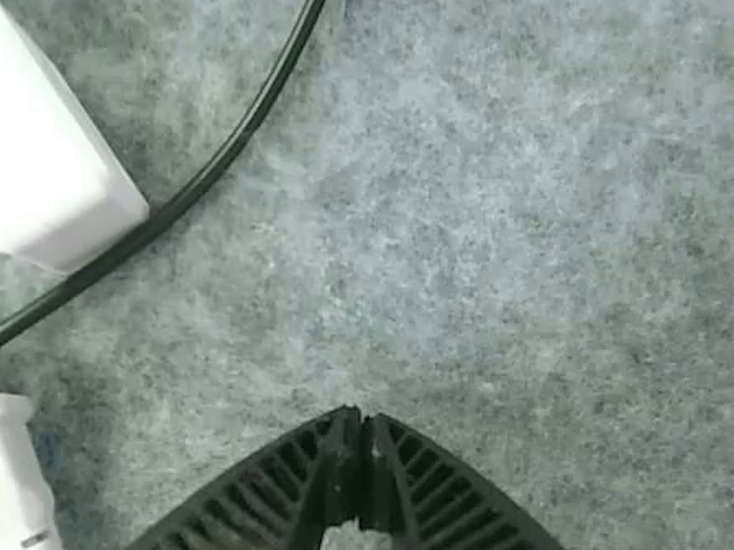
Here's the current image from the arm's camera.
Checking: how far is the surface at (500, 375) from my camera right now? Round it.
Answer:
roughly 15 centimetres
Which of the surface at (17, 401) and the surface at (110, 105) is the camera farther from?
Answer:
the surface at (110, 105)
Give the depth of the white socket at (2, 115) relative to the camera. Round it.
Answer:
roughly 13 centimetres
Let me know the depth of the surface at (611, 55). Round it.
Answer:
roughly 16 centimetres
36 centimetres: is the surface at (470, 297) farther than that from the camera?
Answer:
no
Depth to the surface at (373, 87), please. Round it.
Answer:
roughly 16 centimetres
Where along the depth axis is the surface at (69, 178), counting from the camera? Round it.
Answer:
roughly 13 centimetres
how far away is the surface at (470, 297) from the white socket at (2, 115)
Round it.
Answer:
roughly 9 centimetres
